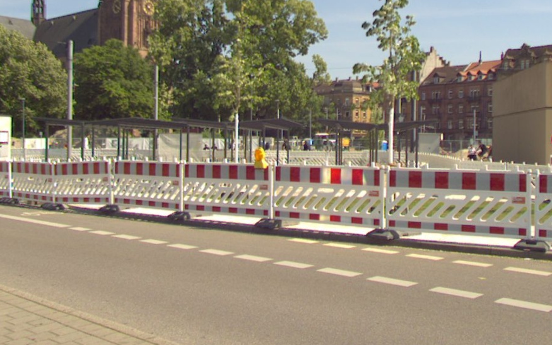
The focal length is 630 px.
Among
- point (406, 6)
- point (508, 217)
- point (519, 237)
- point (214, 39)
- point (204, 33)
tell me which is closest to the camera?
point (519, 237)

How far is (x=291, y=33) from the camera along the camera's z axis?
216ft

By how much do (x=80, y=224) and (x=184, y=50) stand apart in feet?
195

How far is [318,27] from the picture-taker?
223ft

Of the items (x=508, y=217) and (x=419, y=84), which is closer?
(x=419, y=84)

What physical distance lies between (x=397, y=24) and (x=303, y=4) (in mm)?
52427

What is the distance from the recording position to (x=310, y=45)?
68.8 m

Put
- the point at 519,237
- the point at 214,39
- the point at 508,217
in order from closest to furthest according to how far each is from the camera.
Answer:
the point at 519,237 → the point at 508,217 → the point at 214,39

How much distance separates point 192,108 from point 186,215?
5832cm

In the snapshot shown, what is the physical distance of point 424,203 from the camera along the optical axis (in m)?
20.2

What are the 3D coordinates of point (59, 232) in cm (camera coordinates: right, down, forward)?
(-374, 99, 1100)

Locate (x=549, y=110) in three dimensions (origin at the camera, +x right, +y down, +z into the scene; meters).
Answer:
(10.14, -2.25, 23.10)

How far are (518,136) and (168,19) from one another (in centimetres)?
5126

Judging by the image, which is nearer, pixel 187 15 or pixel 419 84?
pixel 419 84

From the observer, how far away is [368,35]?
590 inches

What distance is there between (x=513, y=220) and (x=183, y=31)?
198 feet

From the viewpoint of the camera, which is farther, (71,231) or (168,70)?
(168,70)

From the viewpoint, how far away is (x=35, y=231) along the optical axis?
10982 millimetres

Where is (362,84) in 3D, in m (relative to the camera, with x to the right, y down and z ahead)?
(2.16, -2.15, 15.61)

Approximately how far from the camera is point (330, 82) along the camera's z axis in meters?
70.2

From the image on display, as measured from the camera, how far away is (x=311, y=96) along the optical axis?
7220 cm

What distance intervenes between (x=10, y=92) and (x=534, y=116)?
7046 cm

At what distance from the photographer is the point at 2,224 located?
475 inches
